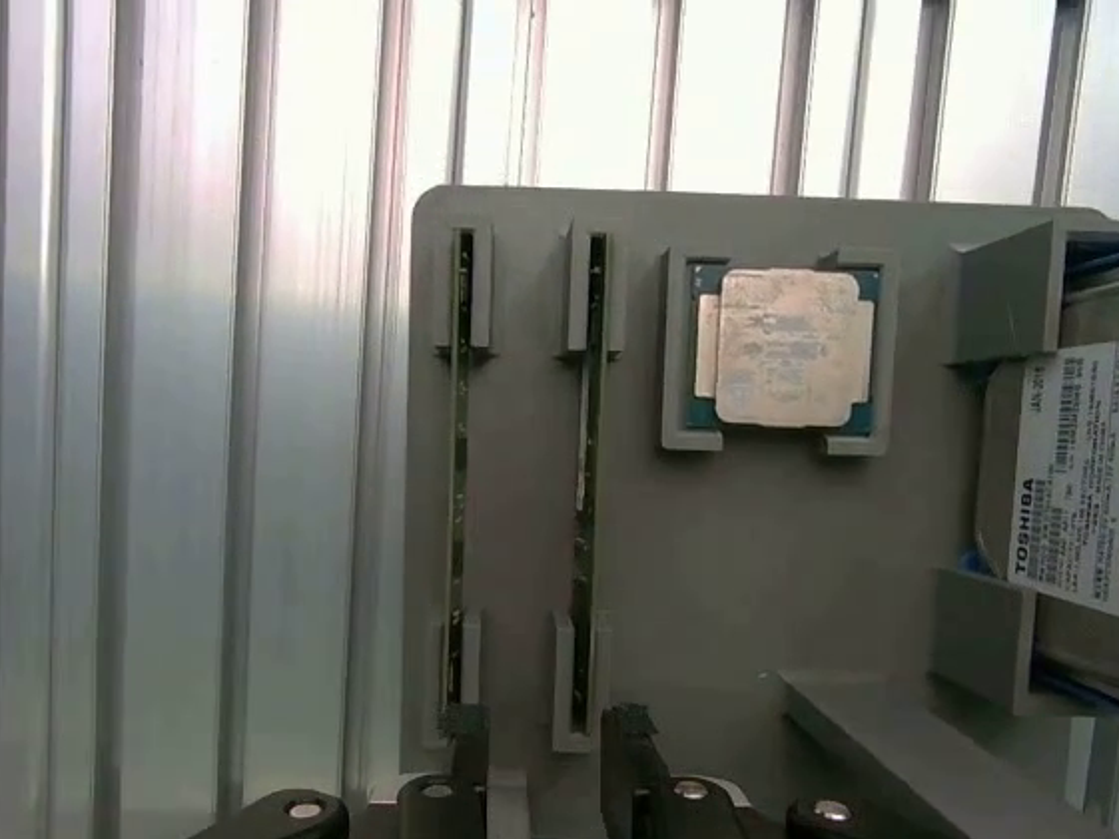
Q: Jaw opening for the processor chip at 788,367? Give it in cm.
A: About 4.8 centimeters.
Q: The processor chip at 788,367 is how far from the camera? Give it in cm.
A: About 21.8 centimeters.
